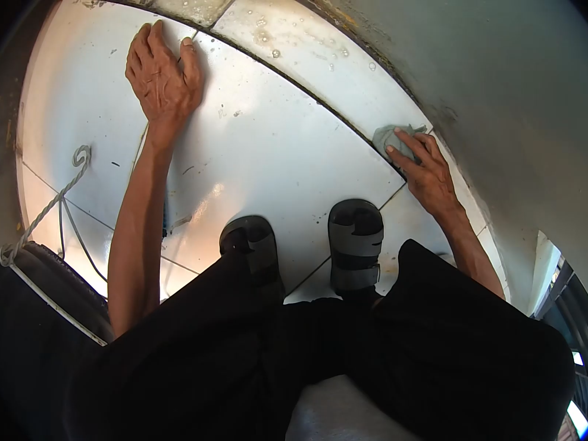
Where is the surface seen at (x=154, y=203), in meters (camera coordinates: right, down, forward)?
(-0.156, -0.019, 0.217)

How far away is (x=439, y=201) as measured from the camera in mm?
294

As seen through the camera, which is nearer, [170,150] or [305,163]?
[170,150]

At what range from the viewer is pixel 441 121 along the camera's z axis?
29.8 centimetres

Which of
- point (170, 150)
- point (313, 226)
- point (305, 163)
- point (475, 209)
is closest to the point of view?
point (170, 150)

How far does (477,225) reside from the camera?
48.9 cm

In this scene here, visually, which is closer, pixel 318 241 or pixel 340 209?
pixel 340 209

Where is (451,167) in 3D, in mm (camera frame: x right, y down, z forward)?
(330, -115, 383)

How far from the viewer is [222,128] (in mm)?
284

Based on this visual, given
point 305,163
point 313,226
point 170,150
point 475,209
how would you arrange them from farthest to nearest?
point 475,209
point 313,226
point 305,163
point 170,150

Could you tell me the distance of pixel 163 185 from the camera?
23.4cm

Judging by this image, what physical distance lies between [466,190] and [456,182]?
5.3 cm

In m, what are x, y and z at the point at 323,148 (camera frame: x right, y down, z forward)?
(0.042, -0.104, 0.315)

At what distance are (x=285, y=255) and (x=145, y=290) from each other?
0.271 meters

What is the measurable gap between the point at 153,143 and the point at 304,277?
1.252ft

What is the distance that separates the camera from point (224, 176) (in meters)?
0.329

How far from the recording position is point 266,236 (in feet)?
1.229

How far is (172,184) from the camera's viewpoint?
32.4cm

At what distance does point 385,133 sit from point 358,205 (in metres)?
0.127

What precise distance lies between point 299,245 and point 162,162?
0.278 m

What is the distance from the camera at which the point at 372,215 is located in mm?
368

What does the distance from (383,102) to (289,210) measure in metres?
0.240
